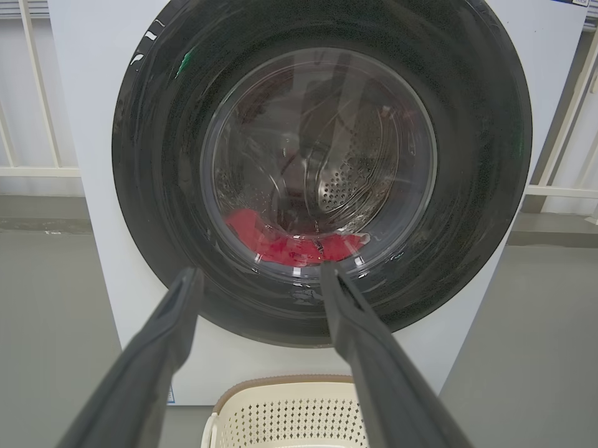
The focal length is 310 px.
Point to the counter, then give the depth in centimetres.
Not in this picture
Tell me the distance from the viewpoint to pixel 442,263. Answer in centimetres.
40.5 centimeters
Work out how far the cream basket is from the camera's viewpoint. Answer in centimetres.
49.0 centimeters
Need depth of pixel 110,36 from the camera. Answer in centimetres.
28.0 centimeters
